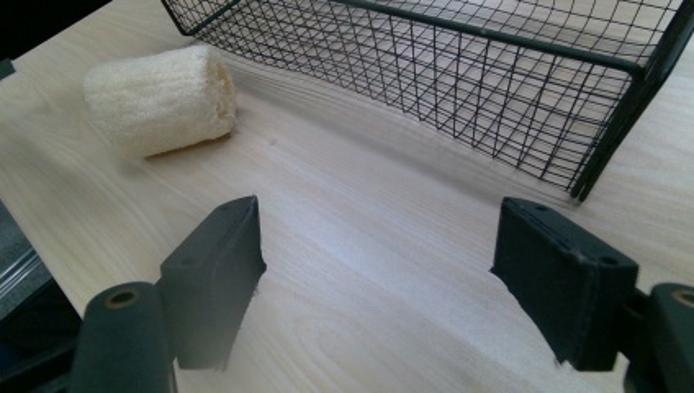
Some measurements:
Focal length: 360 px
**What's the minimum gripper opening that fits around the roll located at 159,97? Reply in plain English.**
The width across the roll located at 159,97 works out to 6.0 cm.

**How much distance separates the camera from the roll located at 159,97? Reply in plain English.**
The z-distance from the camera to the roll located at 159,97 is 21.7 cm.

